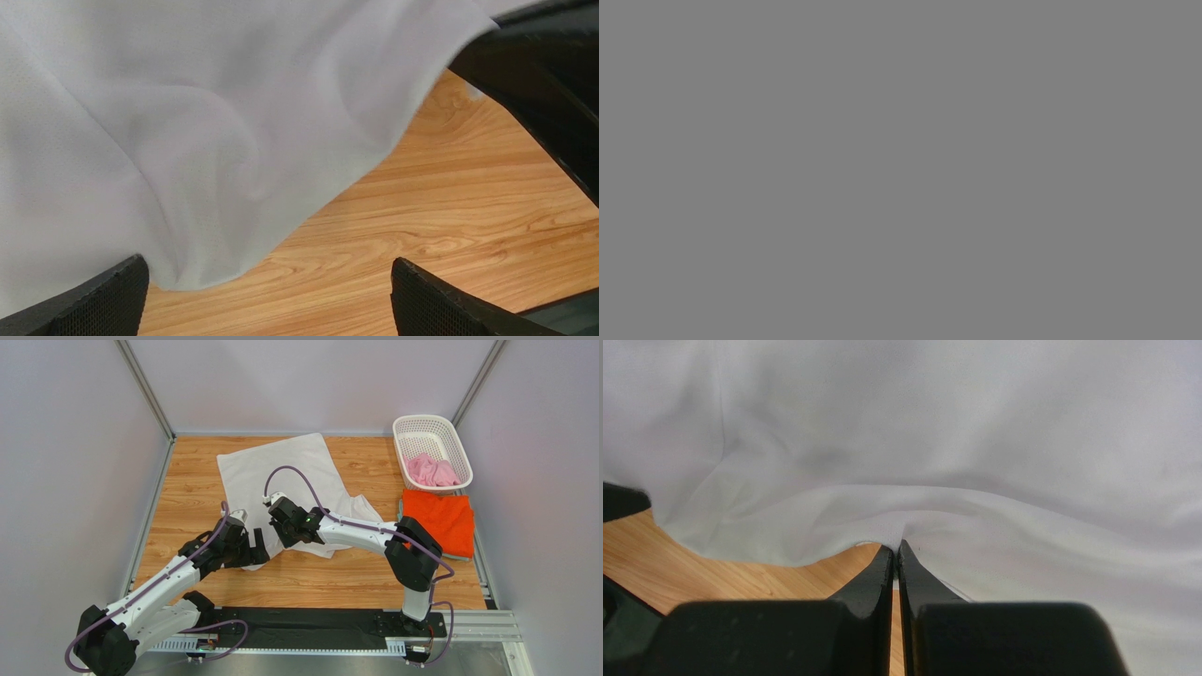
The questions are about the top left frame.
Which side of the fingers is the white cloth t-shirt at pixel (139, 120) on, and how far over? 54 millimeters left to line up with the white cloth t-shirt at pixel (139, 120).
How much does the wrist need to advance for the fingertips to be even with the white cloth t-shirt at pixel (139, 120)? Roughly 62 millimeters.
